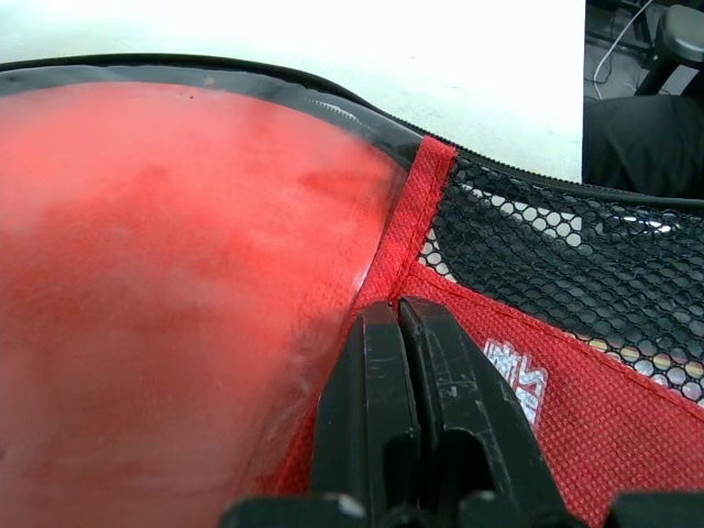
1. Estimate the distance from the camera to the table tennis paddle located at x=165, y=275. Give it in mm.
The range from the camera to the table tennis paddle located at x=165, y=275 is 108 millimetres.
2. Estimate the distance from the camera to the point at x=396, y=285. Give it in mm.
The range from the camera to the point at x=396, y=285 is 112 millimetres.
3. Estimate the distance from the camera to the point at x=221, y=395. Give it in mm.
The range from the camera to the point at x=221, y=395 is 95 millimetres.
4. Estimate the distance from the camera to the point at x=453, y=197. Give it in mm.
The range from the camera to the point at x=453, y=197 is 126 millimetres.
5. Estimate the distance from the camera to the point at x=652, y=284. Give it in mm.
The range from the camera to the point at x=652, y=284 is 116 millimetres.
